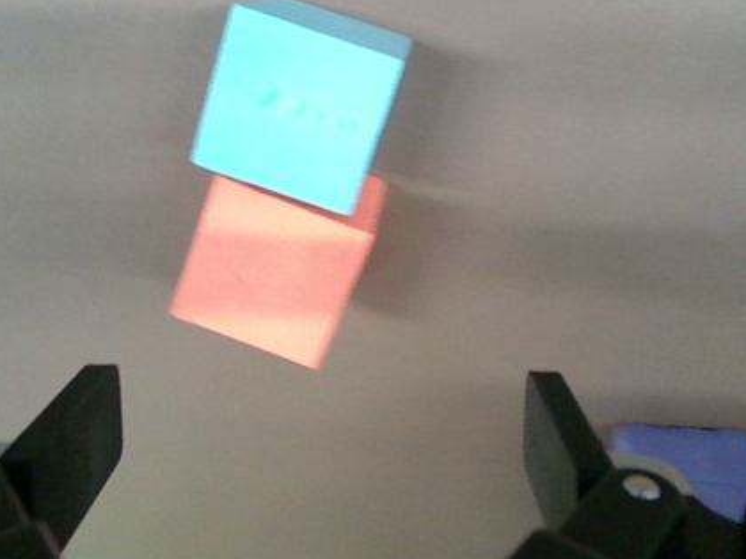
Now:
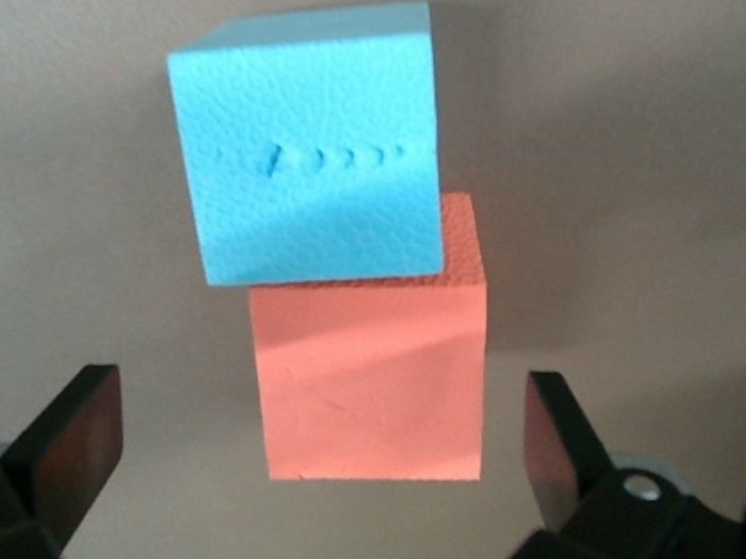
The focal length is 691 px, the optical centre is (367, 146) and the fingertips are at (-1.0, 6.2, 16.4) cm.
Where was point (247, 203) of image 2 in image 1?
[244, 118]
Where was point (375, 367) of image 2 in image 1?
[278, 263]
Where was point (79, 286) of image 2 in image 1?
[75, 134]
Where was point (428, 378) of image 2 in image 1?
[309, 286]
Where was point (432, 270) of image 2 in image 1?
[344, 212]
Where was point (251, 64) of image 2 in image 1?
[284, 32]
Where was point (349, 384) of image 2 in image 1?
[255, 267]
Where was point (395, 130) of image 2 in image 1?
[358, 111]
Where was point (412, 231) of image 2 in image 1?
[341, 181]
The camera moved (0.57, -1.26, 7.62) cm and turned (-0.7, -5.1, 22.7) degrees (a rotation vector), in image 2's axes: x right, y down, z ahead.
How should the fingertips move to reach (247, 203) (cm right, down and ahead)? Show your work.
Match in image 1: (244, 118)
Lens distortion: small
Corrected for the turn = (244, 118) rotated by (0.7, 5.1, -22.7) degrees = (302, 147)
Parallax in y = 147 - 203 = -56 px
Pixels from centre = 147 - 146 = 1 px
Depth = (focal length * move down - pixels from centre * move ahead) / parallax = (691 * (-1.26) - 1 * 7.62) / (-56) = (-870.66 - 7.62) / (-56) = -878.28 / (-56) = 15.7 cm
Right of the camera = (x - centre x) * depth / focal length = (247 - 367) * 15.7 / 691 = -2.7 cm
Down from the camera = (y - centre y) * depth / focal length = (203 - 146) * 15.7 / 691 = 1.3 cm
From the fingertips = (right, down, depth) - fingertips = (-2.7, 1.3, 15.7) - (-1.0, 6.2, 16.4) = (-1.7, -4.9, -0.7) cm
Is that point where the fingertips would close? no
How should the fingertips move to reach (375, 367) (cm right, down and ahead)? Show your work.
Match in image 1: (278, 263)
Lens distortion: small
Corrected for the turn = (278, 263) rotated by (0.7, 5.1, -22.7) degrees = (388, 267)
Parallax in y = 267 - 367 = -100 px
Pixels from centre = 267 - 146 = 121 px
Depth = (focal length * move down - pixels from centre * move ahead) / parallax = (691 * (-1.26) - 121 * 7.62) / (-100) = (-870.66 - 922.02) / (-100) = -1792.68 / (-100) = 17.9 cm
Right of the camera = (x - centre x) * depth / focal length = (375 - 367) * 17.9 / 691 = 0.2 cm
Down from the camera = (y - centre y) * depth / focal length = (367 - 146) * 17.9 / 691 = 5.7 cm
From the fingertips = (right, down, depth) - fingertips = (0.2, 5.7, 17.9) - (-1.0, 6.2, 16.4) = (1.2, -0.5, 1.5) cm
Is that point where the fingertips would close? no
